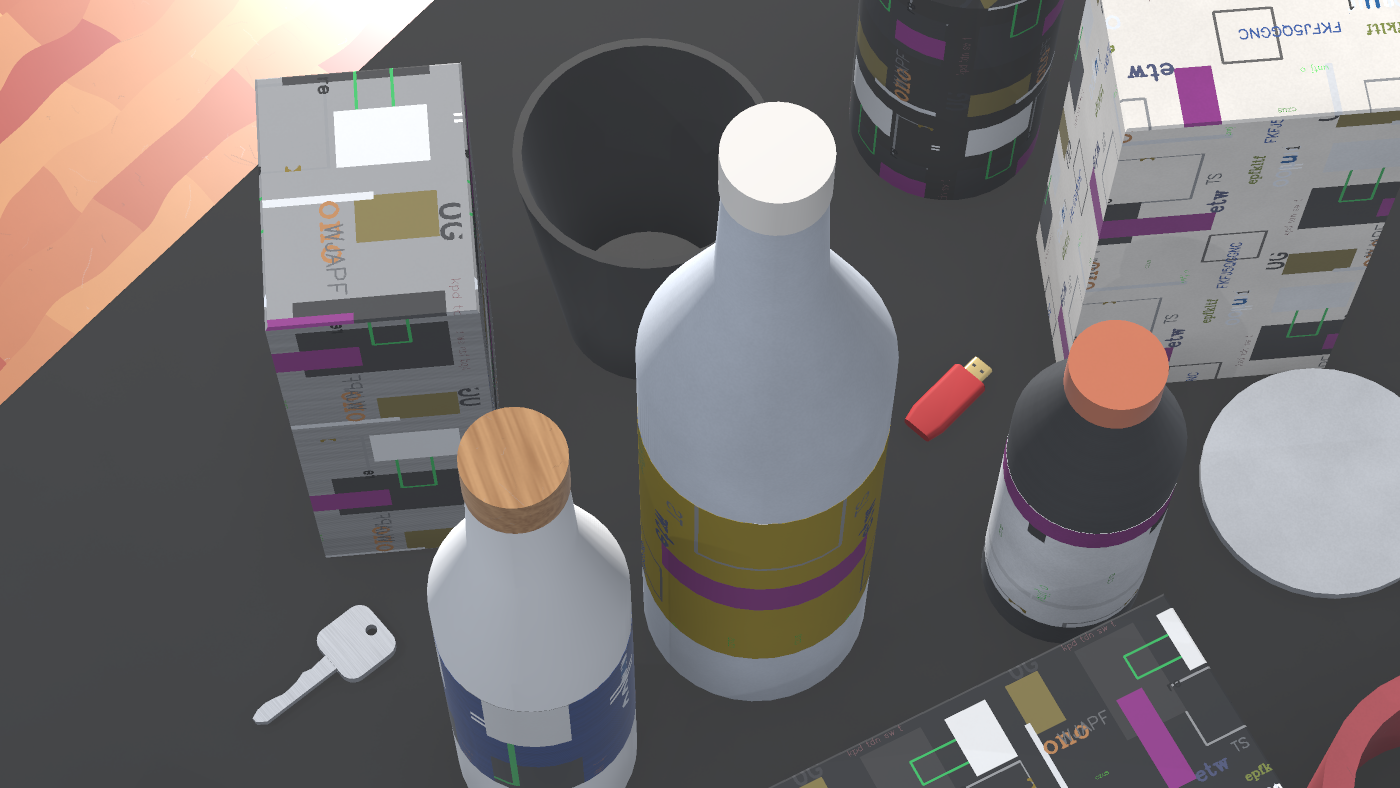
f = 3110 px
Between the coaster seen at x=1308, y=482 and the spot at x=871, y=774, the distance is 23 centimeters.
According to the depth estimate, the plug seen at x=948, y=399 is 109 centimeters from the camera.
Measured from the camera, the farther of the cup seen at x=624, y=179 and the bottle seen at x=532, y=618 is the cup.
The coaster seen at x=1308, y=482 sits 108 centimeters from the camera.
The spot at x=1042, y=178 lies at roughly 114 centimeters from the camera.
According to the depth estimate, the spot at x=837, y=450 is 88 centimeters from the camera.
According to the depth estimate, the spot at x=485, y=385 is 96 centimeters from the camera.
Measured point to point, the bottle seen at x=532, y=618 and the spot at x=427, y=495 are 16 centimeters apart.
